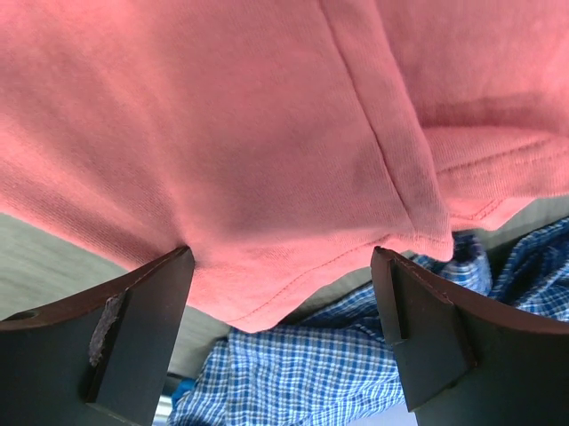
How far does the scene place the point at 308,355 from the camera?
0.202 meters

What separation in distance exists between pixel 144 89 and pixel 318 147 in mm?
58

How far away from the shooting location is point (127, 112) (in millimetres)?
104

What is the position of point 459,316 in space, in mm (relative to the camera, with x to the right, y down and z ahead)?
(39, 23, 77)

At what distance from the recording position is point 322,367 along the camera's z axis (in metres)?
0.203

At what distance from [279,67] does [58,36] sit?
2.28 inches

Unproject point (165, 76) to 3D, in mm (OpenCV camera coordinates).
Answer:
(-35, -39, 100)

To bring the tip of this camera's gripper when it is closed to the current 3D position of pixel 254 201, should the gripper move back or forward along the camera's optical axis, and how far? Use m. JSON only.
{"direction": "back", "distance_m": 0.019}

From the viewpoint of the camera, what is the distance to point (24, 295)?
0.505 ft

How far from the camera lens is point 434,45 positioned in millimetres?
112

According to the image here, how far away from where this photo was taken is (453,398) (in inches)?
3.12

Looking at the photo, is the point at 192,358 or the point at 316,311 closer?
the point at 316,311

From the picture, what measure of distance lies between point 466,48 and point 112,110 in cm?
11.4

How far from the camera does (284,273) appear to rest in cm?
16.4

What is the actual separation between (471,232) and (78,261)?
0.611 ft

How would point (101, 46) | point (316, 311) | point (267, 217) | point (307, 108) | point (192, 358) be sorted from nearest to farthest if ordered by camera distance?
point (101, 46) < point (307, 108) < point (267, 217) < point (316, 311) < point (192, 358)

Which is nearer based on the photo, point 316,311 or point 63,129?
point 63,129

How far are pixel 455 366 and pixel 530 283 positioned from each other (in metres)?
0.145

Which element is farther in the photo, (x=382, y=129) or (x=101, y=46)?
(x=382, y=129)

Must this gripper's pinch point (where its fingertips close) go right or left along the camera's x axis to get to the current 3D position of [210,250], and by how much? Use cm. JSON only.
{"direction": "left", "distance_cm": 2.9}

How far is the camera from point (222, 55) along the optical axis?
98 millimetres

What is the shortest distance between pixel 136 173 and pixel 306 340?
0.136m

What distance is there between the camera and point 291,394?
217mm

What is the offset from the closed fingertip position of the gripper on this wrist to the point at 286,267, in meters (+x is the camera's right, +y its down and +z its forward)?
(0.003, 0.007, 0.012)

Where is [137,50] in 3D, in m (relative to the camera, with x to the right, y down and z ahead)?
(-0.040, -0.044, 0.094)

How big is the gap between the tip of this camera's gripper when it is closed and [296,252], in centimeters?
0.9

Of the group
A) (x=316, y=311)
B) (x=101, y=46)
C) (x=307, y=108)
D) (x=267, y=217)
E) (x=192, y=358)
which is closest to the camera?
(x=101, y=46)
